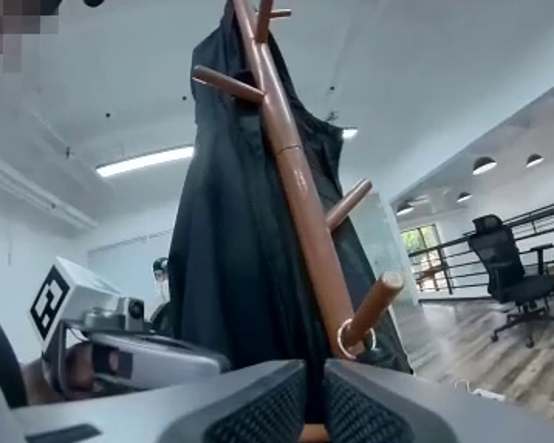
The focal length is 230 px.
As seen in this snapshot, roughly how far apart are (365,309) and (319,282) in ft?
0.207

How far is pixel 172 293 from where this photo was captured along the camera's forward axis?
10.64 inches

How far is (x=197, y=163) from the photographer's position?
0.322 m

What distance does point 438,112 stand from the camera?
280.9cm

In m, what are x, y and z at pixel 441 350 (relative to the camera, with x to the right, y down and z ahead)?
(1.587, 1.248, 1.713)

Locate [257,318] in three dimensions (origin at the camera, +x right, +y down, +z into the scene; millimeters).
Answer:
(-22, 100, 232)

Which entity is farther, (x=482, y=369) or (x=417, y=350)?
(x=417, y=350)

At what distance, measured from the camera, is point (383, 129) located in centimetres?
389.4

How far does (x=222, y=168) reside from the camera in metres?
0.298

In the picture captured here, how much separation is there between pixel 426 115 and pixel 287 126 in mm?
3886

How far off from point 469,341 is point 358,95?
11.948 feet

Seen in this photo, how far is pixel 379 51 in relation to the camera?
267.2 centimetres

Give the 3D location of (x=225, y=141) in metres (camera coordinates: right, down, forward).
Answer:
(-0.071, -0.108, 0.316)

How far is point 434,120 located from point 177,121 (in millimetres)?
3726

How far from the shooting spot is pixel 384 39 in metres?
2.508

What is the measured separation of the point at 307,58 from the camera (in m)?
2.765

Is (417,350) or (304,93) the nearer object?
(417,350)

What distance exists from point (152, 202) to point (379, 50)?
4098 millimetres

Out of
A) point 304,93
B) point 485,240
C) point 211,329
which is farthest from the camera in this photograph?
point 304,93

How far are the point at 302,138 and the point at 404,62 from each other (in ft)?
12.138

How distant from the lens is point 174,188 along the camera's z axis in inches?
153.49

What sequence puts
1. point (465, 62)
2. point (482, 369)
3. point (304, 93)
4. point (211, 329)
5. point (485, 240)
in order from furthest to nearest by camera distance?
point (304, 93) > point (465, 62) > point (485, 240) > point (482, 369) > point (211, 329)
